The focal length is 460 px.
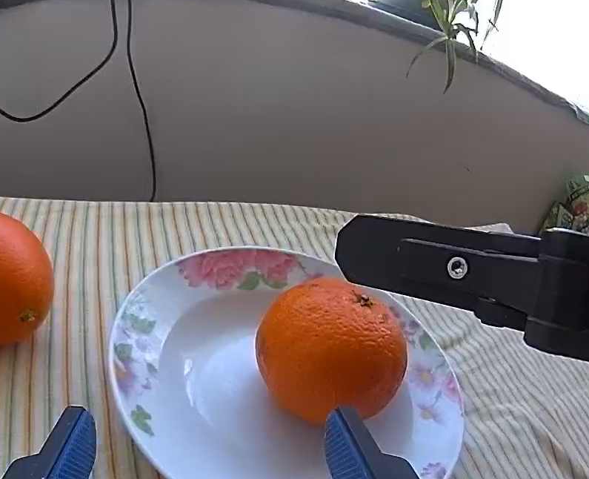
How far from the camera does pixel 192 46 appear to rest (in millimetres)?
460

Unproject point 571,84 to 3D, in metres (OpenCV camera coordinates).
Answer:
(1.204, -0.681, 1.610)

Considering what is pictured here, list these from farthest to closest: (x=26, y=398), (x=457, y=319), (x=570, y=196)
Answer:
1. (x=570, y=196)
2. (x=457, y=319)
3. (x=26, y=398)

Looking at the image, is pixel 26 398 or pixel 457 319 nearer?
pixel 26 398

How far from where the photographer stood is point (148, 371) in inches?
7.25

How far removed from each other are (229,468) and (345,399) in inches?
2.22

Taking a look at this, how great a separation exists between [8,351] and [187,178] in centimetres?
38.4

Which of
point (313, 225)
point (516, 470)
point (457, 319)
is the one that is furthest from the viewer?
point (313, 225)

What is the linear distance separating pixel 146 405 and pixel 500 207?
2.490ft

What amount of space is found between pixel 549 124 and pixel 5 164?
82.6cm

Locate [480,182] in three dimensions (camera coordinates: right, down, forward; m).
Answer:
(0.315, -0.100, 0.721)

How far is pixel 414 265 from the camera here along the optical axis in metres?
0.117

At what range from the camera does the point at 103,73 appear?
43.8 cm

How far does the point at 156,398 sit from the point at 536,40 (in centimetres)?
182.2

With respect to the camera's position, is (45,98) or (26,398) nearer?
(26,398)

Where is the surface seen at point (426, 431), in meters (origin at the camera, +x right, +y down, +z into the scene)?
(0.067, 0.090, 0.201)

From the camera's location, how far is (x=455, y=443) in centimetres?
18.8

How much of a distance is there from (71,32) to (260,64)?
212 mm

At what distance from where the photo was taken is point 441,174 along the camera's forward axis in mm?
684

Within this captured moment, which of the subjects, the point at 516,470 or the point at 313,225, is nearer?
the point at 516,470

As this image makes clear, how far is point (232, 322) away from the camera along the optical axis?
24.4 cm

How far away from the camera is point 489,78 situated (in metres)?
0.611

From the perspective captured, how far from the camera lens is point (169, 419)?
170 mm
